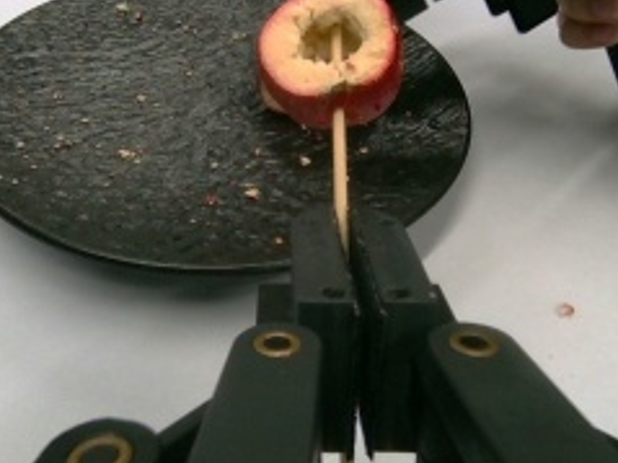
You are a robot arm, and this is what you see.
Looking at this photo, what's the depth of the white sheet at (562,309)? -> 8 inches.
Would you say the surface at (572,350) sits under 20 inches away from the camera? -> Yes.
Would you say the surface at (451,459) or the surface at (63,340) is farther from the camera? -> The surface at (63,340).
